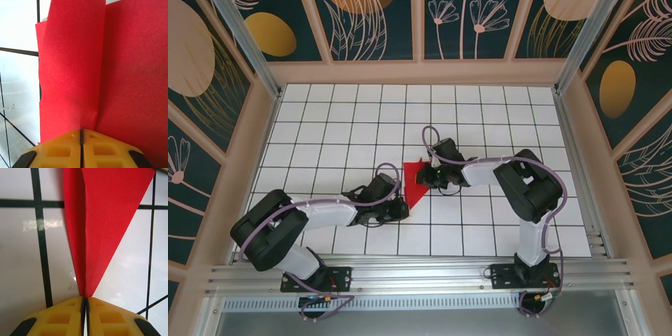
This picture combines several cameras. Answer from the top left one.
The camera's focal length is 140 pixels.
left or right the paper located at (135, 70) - Right
